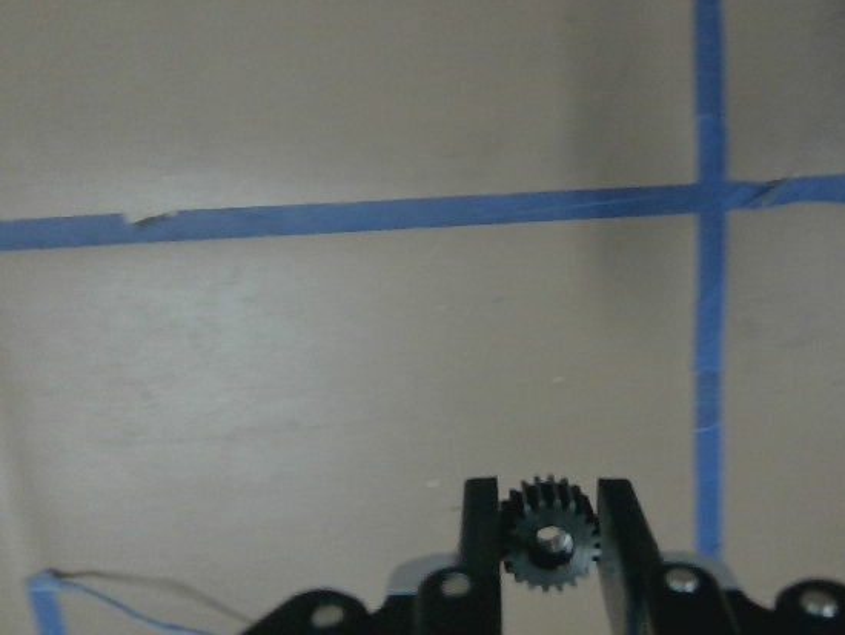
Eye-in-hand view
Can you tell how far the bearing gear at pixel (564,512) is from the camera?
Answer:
Depth: 0.140 metres.
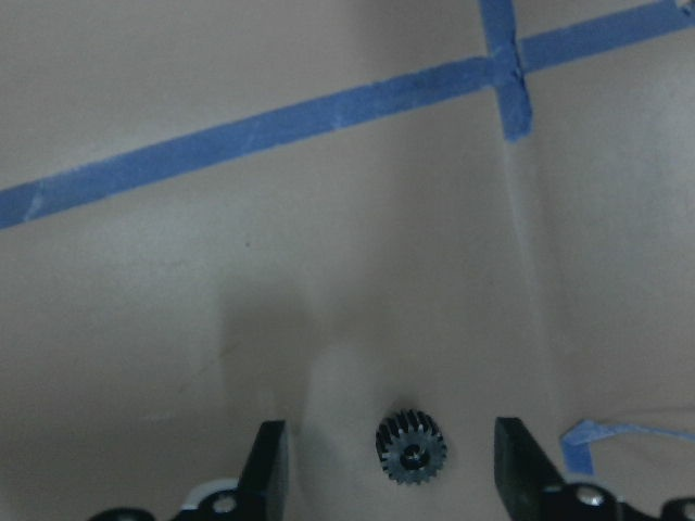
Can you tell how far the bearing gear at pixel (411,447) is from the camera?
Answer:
Depth: 0.163 metres.
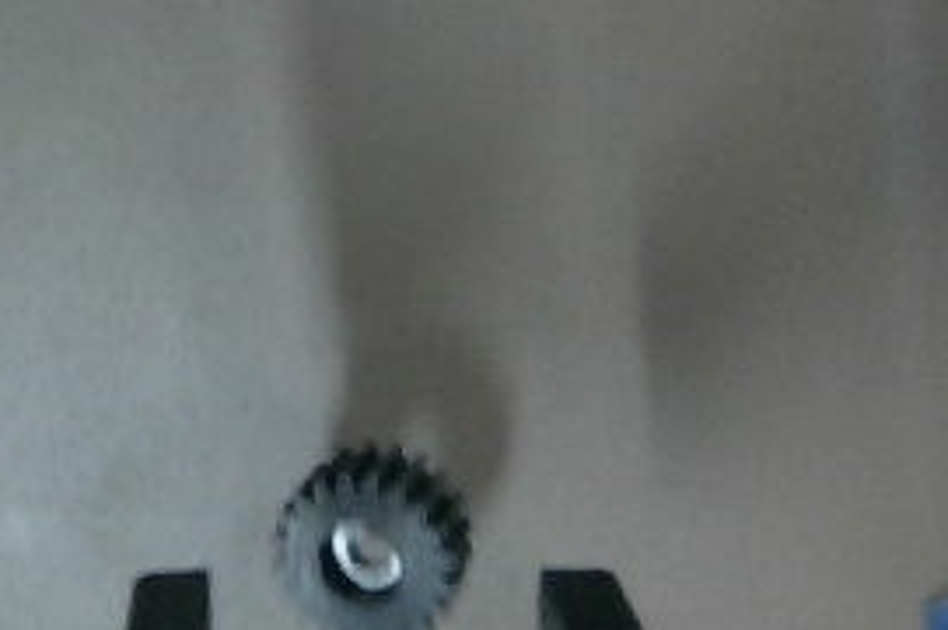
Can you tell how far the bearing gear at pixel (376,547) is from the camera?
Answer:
Depth: 0.195 metres.
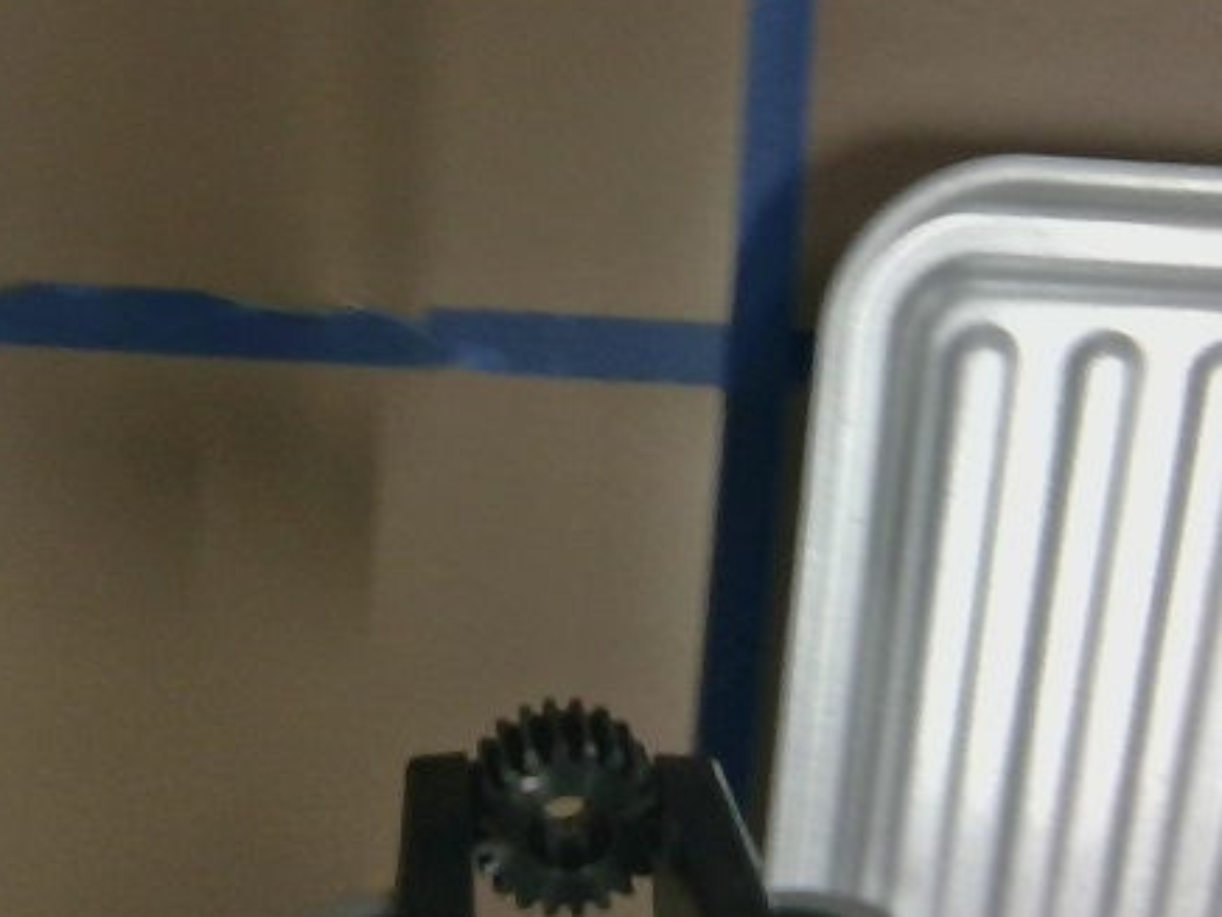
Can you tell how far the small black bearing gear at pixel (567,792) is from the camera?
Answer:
Depth: 0.145 metres.
